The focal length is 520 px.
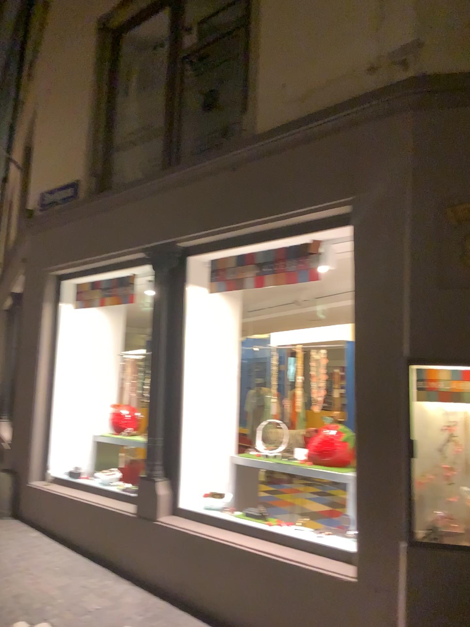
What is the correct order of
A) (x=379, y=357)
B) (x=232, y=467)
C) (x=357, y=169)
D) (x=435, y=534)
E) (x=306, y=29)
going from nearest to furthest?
(x=435, y=534)
(x=379, y=357)
(x=357, y=169)
(x=306, y=29)
(x=232, y=467)

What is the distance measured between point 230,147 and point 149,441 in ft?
8.23

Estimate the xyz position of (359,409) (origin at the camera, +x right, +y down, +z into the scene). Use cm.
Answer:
(75, 61, 309)

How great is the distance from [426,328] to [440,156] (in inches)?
39.8

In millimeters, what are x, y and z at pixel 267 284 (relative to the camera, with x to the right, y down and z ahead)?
(247, -170, 3918)

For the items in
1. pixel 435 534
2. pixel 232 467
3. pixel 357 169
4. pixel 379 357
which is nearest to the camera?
pixel 435 534

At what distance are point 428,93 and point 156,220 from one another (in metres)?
2.40

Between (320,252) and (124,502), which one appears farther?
(124,502)

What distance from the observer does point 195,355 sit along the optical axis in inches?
184

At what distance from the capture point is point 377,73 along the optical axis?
3.29 metres

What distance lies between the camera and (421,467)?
9.36ft

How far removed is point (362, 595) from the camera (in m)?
2.95

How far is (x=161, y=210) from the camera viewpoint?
453 cm

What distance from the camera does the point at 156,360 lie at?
14.8 feet

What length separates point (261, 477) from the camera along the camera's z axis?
4305mm

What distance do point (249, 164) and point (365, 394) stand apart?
75.1 inches

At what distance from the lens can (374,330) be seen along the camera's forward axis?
3.11 meters

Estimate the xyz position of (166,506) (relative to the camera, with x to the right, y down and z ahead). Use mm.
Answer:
(-551, 1632, 4246)

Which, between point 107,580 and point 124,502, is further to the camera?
point 124,502

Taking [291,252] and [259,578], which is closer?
[259,578]

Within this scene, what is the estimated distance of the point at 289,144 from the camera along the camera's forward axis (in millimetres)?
3686

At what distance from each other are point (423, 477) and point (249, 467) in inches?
72.9

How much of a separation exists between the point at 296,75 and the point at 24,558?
4.45m
